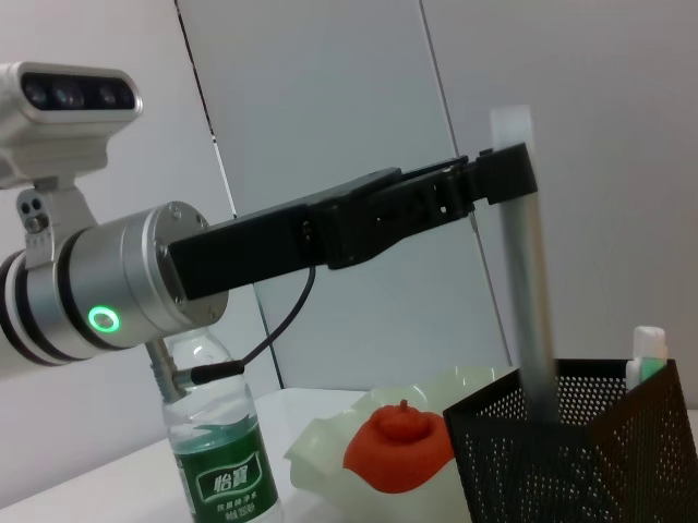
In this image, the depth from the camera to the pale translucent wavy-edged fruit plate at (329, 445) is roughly 50 cm.
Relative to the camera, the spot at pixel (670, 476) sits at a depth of 27 cm.
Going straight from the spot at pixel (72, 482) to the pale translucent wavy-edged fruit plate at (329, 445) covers 40 cm.
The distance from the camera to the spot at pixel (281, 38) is 77 cm.
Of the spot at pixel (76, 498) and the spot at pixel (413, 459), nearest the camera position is the spot at pixel (413, 459).
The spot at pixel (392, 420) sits 45 cm from the camera.
